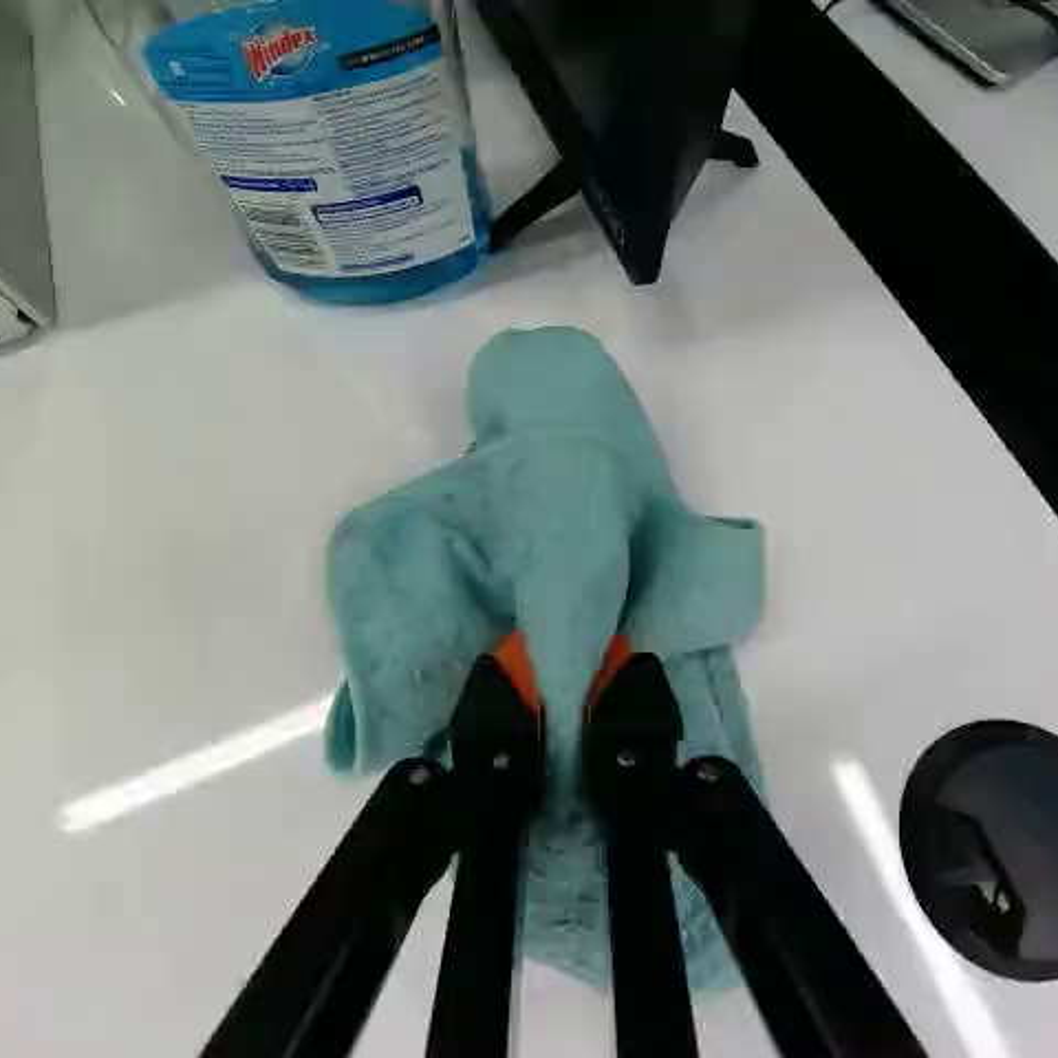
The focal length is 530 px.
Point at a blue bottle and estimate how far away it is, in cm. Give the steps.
Location: (358, 203)
Endpoints: (213, 167), (468, 129)
Span in the image = sqrt((468 - 213)^2 + (167 - 129)^2) = 258 px
True span: about 9.5 cm
Depth = focal length * true span / span in the image = 530 * 9.5 / 258 = 19.5 cm
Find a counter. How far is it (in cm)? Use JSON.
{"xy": [128, 532], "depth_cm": 22.8}
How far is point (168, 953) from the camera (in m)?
0.180
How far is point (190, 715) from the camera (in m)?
0.205
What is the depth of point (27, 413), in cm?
24.5
